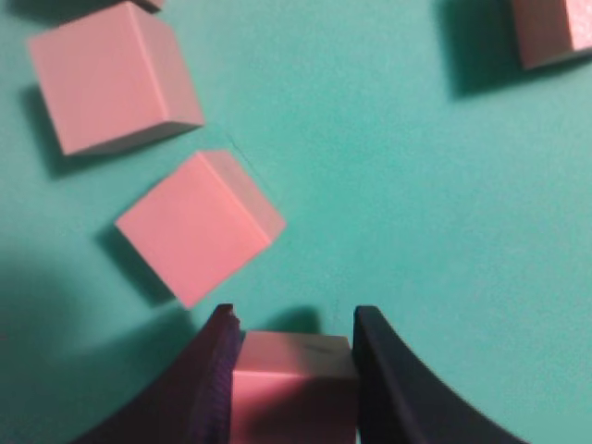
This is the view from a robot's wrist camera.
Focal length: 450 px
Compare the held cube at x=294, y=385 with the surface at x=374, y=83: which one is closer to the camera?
The held cube at x=294, y=385, it seems.
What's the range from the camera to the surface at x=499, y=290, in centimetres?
13.9 centimeters or so.
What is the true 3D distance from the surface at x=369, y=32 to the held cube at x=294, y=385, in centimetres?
I get 9.8 centimeters.
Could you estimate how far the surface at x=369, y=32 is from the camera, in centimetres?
13.3 centimeters or so.
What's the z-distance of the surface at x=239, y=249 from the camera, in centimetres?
11.4 centimeters or so.
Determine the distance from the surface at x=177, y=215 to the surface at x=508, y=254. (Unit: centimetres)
Approximately 9.7 centimeters.
